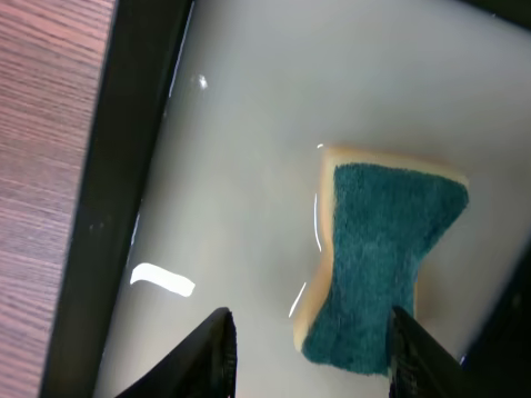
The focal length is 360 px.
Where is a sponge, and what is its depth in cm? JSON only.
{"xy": [393, 198], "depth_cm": 12.9}
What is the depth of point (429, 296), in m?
0.17
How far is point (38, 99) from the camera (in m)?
0.15
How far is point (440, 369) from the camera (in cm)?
6.3
